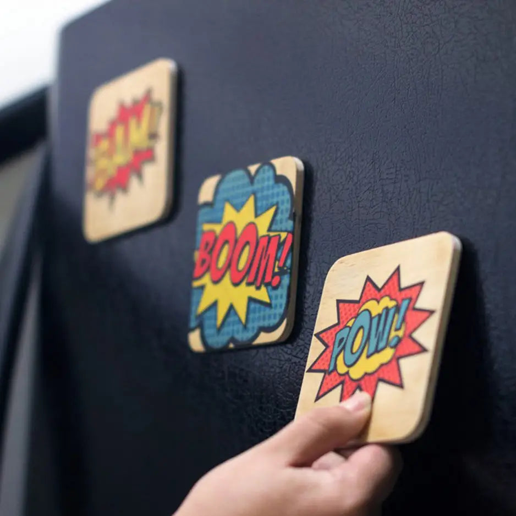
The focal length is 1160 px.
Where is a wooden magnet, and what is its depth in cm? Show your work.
Pixel: (383, 333)
Opposite edges: (358, 440), (415, 239)
Size in pixels = √((415 - 358)² + (440 - 239)²) = 209 px
Actual size ≈ 9.0 cm
Depth = focal length · actual size / size in pixels = 1160 · 9.0 / 209 = 50.0 cm
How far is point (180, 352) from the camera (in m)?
0.635
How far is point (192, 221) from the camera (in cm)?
64.0
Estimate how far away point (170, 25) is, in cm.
67.5
